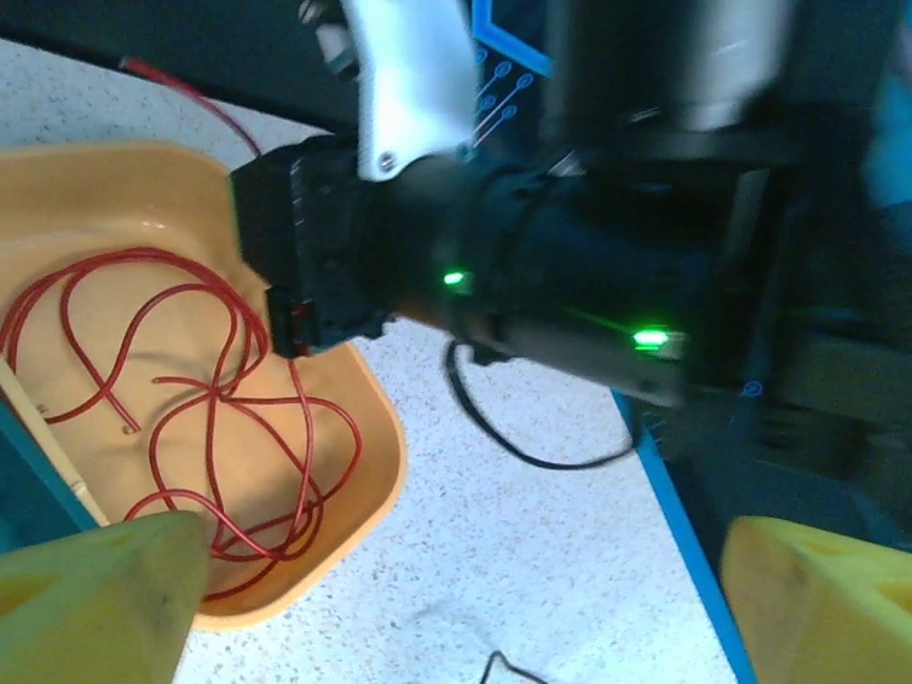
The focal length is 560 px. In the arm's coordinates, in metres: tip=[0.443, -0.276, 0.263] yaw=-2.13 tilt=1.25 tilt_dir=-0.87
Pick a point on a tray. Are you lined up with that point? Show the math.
Tray: pixel (374, 480)
Where the gripper would land if lowered vertically: (85, 671)
Offset right in the image ~ 0.105 m
Offset up in the image ~ 0.104 m
Image right, in the arm's axes = (cos(yaw), sin(yaw)) = (cos(-2.13), sin(-2.13)) = (-0.531, -0.848)
Image up, in the arm's axes = (-sin(yaw), cos(yaw)) = (0.848, -0.531)
Move = offset right * image right + offset up * image up = 0.105 * (-0.531, -0.848) + 0.104 * (0.848, -0.531) = (0.032, -0.144) m
Target = tip + move = (0.443, -0.276) + (0.032, -0.144) = (0.475, -0.420) m
Distance to move = sqrt(0.032**2 + (-0.144)**2) = 0.148 m
Lined up (within 0.02 m)? 0.148 >= 0.02, so no
